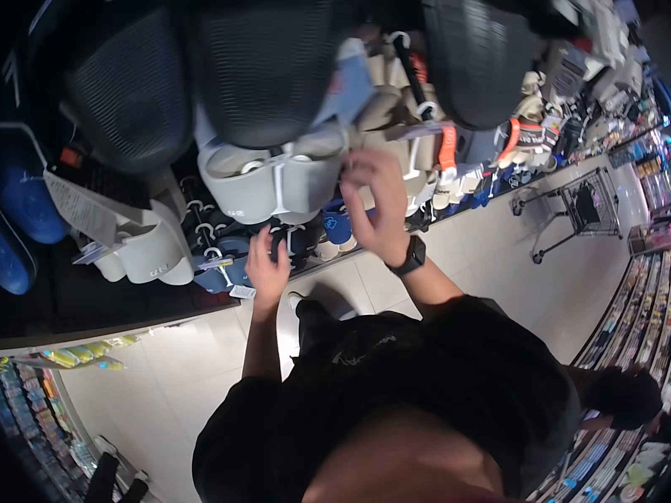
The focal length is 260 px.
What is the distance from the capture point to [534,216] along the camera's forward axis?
170.7cm

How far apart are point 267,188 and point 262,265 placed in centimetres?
14.9

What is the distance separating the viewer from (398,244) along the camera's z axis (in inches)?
12.66

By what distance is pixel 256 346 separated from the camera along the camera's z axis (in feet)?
1.508

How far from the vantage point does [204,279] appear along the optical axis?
2.117ft

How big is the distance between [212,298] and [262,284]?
0.727 m

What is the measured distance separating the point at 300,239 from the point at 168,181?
436mm

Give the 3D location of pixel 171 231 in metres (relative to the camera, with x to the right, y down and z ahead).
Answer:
(-0.242, -0.028, 0.323)

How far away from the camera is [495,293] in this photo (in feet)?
5.936

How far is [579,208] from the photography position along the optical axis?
1218 mm

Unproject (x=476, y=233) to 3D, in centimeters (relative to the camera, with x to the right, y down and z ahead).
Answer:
(105.5, -13.0, 171.3)

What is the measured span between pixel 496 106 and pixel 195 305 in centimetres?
96.0

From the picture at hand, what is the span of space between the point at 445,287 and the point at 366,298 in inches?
46.72

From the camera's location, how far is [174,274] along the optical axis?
45.0cm

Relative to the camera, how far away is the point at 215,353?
4.431ft

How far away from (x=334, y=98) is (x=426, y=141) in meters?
0.305

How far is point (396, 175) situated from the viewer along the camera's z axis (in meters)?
0.285

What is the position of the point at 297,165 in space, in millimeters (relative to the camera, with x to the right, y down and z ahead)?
(-53, -118, 339)
